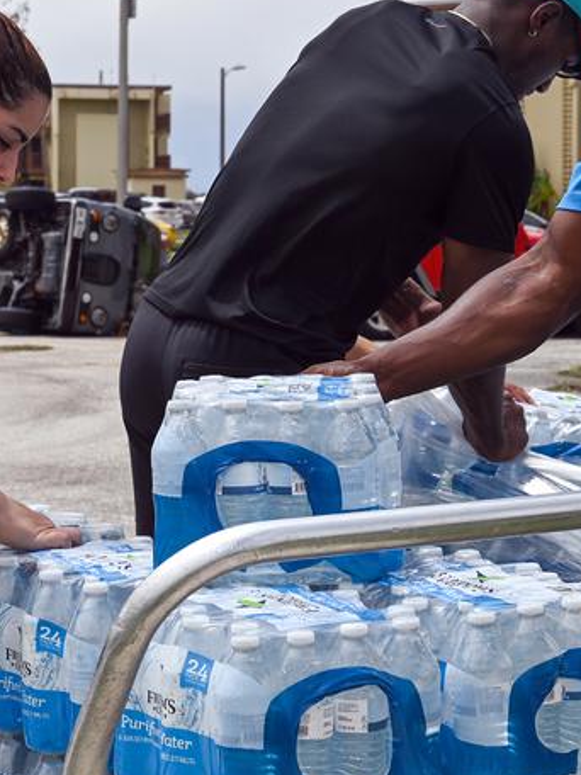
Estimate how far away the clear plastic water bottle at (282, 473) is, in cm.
278.9
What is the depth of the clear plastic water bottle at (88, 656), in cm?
274.4
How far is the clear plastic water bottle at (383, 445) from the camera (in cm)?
285.7
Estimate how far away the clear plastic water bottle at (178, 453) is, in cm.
279.1
